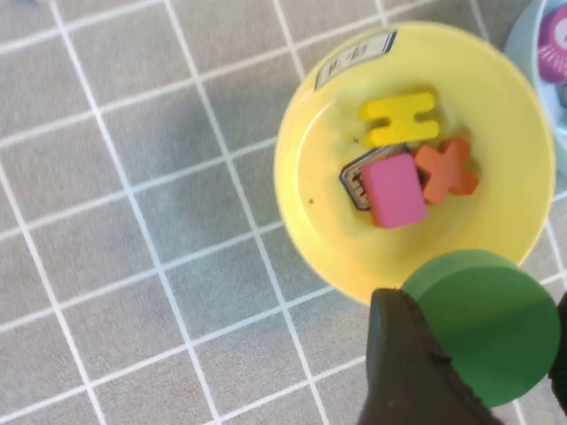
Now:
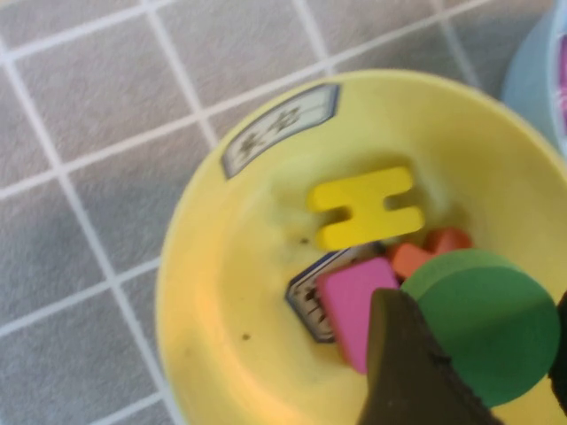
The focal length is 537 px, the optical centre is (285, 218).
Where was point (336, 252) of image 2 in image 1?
[377, 149]
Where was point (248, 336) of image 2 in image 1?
[312, 201]
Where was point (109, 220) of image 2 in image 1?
[227, 115]
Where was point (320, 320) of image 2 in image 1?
[361, 195]
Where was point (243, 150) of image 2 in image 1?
[328, 70]
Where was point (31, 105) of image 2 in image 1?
[180, 32]
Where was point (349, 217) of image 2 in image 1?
[388, 124]
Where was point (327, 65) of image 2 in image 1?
[383, 16]
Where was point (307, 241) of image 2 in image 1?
[357, 140]
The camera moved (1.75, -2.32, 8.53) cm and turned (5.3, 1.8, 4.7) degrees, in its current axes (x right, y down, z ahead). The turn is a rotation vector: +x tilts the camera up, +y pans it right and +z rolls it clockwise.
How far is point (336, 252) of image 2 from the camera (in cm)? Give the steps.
Same point in image 1: (377, 149)
Lens distortion: small
With the camera's turn undone = (377, 149) rotated by (-5.3, -1.8, -4.7) degrees = (355, 193)
Disparity in y = 193 - 252 = -59 px
Pixels from centre = 193 - 218 = -25 px
Depth = (focal length × move down - pixels from centre × move ahead) / disparity = (537 × (-2.32) - (-25) × 8.53) / (-59) = (-1245.84 - (-213.25)) / (-59) = -1032.59 / (-59) = 17.5 cm
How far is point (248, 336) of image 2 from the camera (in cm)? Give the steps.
Same point in image 1: (312, 201)
Lens distortion: small
With the camera's turn undone = (312, 201) rotated by (-5.3, -1.8, -4.7) degrees = (296, 249)
Disparity in y = 249 - 336 = -87 px
Pixels from centre = 249 - 218 = 31 px
Depth = (focal length × move down - pixels from centre × move ahead) / disparity = (537 × (-2.32) - 31 × 8.53) / (-87) = (-1245.84 - 264.43) / (-87) = -1510.27 / (-87) = 17.4 cm
